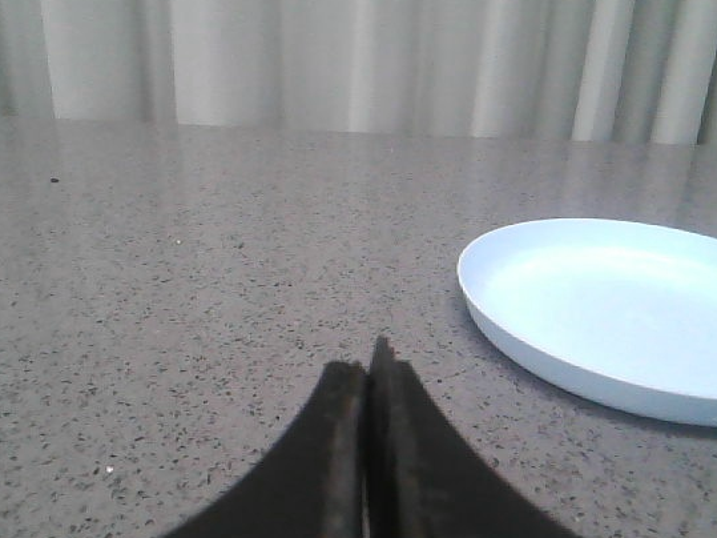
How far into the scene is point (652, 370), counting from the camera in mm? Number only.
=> 283
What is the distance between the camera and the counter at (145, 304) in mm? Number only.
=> 325
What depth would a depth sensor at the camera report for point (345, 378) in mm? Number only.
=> 111
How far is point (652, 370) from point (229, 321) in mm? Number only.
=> 192
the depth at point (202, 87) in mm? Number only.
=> 672
